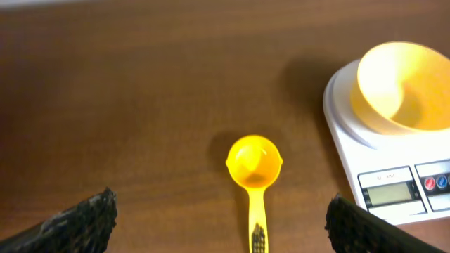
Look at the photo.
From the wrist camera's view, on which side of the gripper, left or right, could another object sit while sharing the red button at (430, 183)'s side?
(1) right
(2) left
1
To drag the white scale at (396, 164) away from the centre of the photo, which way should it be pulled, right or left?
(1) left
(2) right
2
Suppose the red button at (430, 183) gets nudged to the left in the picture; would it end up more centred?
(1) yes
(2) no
1
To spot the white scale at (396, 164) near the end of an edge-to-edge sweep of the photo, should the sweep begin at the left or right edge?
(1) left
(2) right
1
